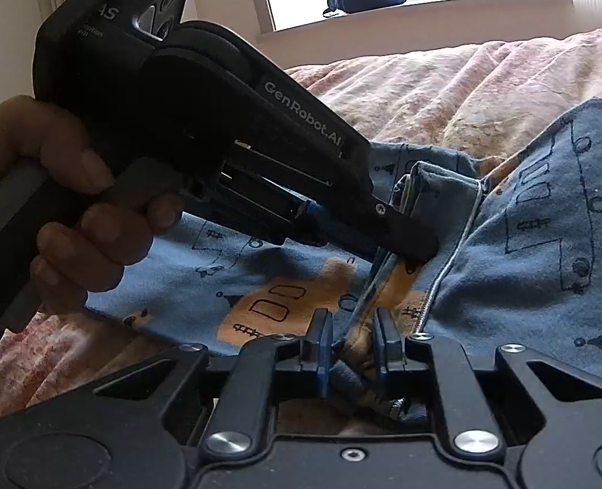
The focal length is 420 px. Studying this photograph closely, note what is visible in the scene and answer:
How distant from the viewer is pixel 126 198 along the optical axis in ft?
0.438

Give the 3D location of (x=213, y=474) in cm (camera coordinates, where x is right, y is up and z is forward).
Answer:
(-1.4, -3.3, 5.2)

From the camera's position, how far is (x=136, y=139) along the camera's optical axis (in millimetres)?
128

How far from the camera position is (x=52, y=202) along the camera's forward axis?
0.408ft

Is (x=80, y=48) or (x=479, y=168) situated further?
(x=479, y=168)

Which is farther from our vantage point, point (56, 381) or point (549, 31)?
point (549, 31)

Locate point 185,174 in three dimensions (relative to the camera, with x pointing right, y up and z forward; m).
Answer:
(-0.042, 0.024, 0.143)

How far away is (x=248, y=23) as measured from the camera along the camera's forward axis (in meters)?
1.609

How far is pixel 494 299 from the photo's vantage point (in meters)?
0.132

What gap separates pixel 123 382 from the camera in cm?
7.6

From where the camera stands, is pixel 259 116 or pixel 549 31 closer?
pixel 259 116

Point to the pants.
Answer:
(547, 248)

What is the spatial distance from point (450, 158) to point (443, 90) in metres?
0.150

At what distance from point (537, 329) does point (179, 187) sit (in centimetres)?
13.5

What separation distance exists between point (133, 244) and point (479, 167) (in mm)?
192

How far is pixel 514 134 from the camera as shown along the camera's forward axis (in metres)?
0.247

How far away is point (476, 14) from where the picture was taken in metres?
1.283

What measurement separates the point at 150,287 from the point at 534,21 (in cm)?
160.8
